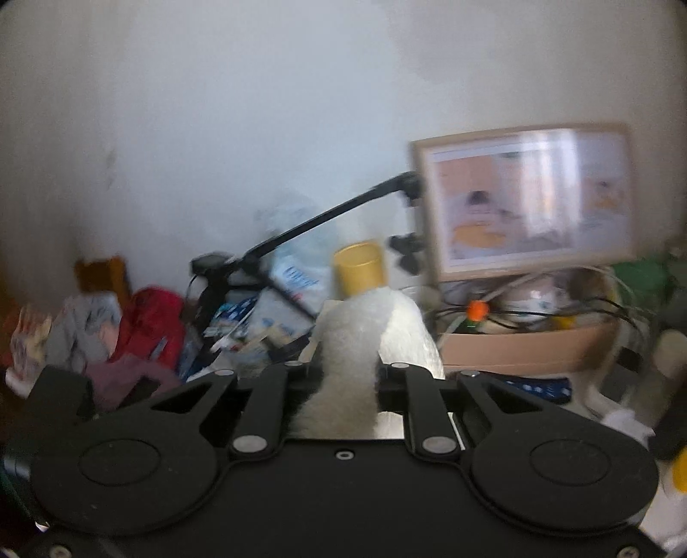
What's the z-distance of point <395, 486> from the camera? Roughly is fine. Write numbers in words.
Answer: Five centimetres
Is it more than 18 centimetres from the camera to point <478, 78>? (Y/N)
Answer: Y
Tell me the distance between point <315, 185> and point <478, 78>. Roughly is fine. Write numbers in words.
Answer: Thirty-three centimetres
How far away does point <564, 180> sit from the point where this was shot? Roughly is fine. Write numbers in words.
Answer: Forty centimetres
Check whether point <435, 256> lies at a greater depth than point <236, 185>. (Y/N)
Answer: N
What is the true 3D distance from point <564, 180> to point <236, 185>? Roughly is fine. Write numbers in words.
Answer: Fifty-nine centimetres
